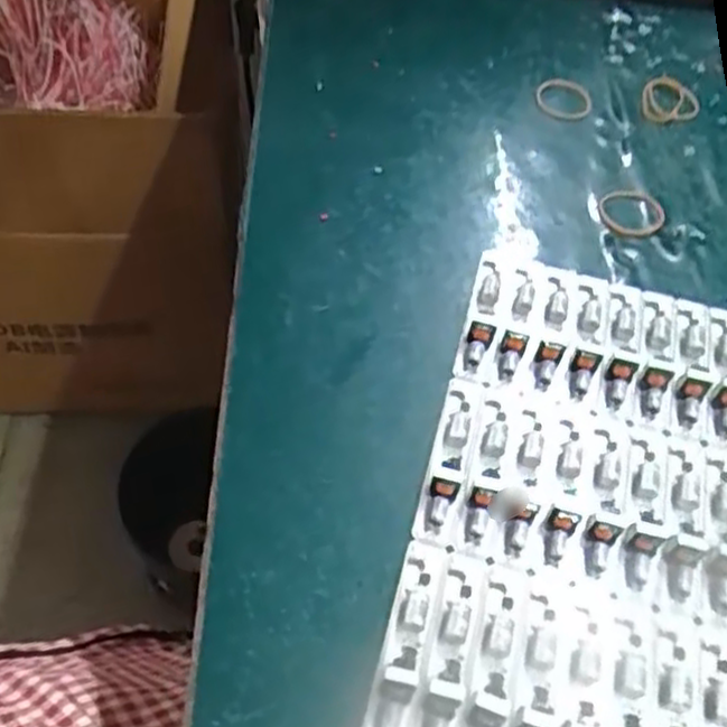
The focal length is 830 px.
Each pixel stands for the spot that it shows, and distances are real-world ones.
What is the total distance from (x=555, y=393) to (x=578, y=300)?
0.171ft

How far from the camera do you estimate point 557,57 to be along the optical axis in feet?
1.574

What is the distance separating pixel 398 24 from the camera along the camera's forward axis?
1.593 feet

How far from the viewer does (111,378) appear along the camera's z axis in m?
1.041

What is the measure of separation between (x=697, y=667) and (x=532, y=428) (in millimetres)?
102

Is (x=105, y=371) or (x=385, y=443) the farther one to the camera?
(x=105, y=371)

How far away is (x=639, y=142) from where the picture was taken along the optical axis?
17.42 inches

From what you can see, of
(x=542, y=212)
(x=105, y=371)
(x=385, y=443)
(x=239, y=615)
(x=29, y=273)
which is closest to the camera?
(x=239, y=615)

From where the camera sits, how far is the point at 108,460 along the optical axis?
1.066 meters

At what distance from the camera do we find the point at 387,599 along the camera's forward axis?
293mm

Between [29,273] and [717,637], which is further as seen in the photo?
[29,273]

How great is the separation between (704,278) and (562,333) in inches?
3.30

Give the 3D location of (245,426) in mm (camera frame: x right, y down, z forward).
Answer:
(-46, 24, 323)

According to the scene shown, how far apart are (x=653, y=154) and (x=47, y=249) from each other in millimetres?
646

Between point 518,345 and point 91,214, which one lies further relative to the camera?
point 91,214

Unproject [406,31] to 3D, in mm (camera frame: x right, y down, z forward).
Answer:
(25, -192, 481)

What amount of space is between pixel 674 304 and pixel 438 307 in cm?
10.8

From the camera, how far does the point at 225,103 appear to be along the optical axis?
28.81 inches

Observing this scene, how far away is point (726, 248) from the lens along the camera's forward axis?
402 mm

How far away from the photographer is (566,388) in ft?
1.133

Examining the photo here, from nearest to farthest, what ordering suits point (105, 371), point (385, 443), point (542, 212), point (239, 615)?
1. point (239, 615)
2. point (385, 443)
3. point (542, 212)
4. point (105, 371)

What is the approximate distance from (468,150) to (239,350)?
173 mm

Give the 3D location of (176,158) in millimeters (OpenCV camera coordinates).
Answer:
(-173, -189, 764)
